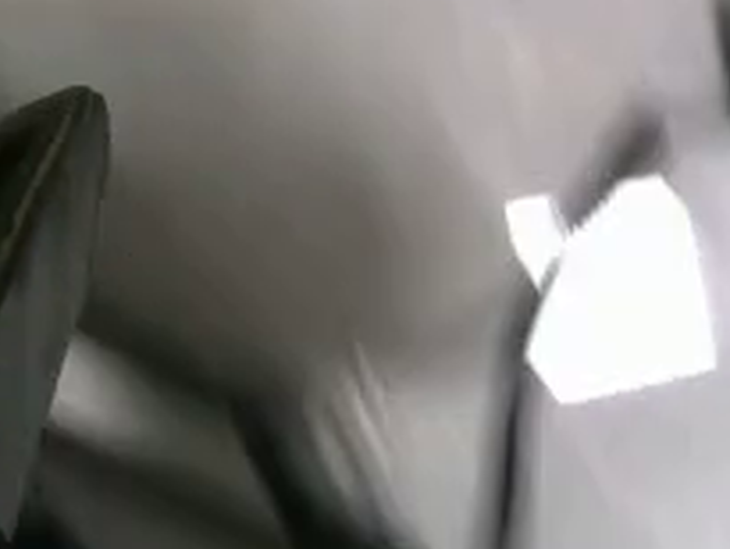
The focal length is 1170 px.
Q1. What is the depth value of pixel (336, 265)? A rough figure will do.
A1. 0.77 m

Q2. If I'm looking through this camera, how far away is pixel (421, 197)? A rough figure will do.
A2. 0.75 m

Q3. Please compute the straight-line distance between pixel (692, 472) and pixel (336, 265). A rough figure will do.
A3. 0.29 m

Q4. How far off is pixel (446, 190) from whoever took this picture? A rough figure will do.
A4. 0.75 m

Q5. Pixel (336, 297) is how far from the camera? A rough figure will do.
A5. 0.77 m

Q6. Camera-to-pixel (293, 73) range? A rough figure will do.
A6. 0.73 m

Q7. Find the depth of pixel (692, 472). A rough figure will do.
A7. 0.81 m

